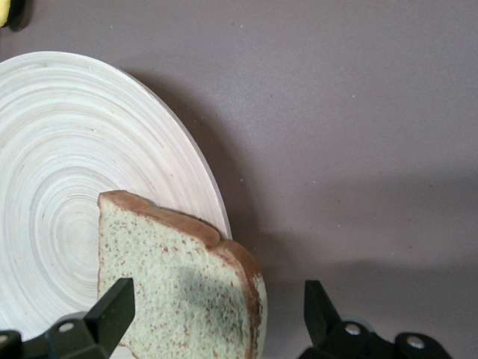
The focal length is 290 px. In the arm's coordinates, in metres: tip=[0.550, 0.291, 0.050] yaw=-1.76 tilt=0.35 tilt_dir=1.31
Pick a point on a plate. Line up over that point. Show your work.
Plate: at (68, 172)
Where the gripper would land: (221, 286)
Error right in the picture ≈ -0.146 m
Error up in the picture ≈ 0.062 m
Picture right, in the arm's axes = (cos(yaw), sin(yaw)) = (cos(-1.76), sin(-1.76)) = (-0.188, -0.982)
Picture up, in the arm's axes = (-sin(yaw), cos(yaw)) = (0.982, -0.188)
Move = error right × picture right + error up × picture up = -0.146 × (-0.188, -0.982) + 0.062 × (0.982, -0.188) = (0.088, 0.132) m
New position = tip + move = (0.550, 0.291) + (0.088, 0.132) = (0.638, 0.423) m
Length of the move = √(0.088² + 0.132²) = 0.159 m
Lined up before moving (within 0.02 m)? 0.159 ≥ 0.02, so no
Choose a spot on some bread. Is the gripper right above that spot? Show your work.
Bread: at (180, 292)
Where the gripper would land: (221, 286)
Error right in the picture ≈ -0.027 m
Error up in the picture ≈ -0.008 m
Picture right, in the arm's axes = (cos(yaw), sin(yaw)) = (cos(-1.76), sin(-1.76)) = (-0.188, -0.982)
Picture up, in the arm's axes = (-sin(yaw), cos(yaw)) = (0.982, -0.188)
Move = error right × picture right + error up × picture up = -0.027 × (-0.188, -0.982) + (-0.008) × (0.982, -0.188) = (-0.003, 0.028) m
New position = tip + move = (0.550, 0.291) + (-0.003, 0.028) = (0.547, 0.319) m
Length of the move = √((-0.003)² + 0.028²) = 0.028 m
Lined up (within 0.02 m)? 0.028 ≥ 0.02, so no
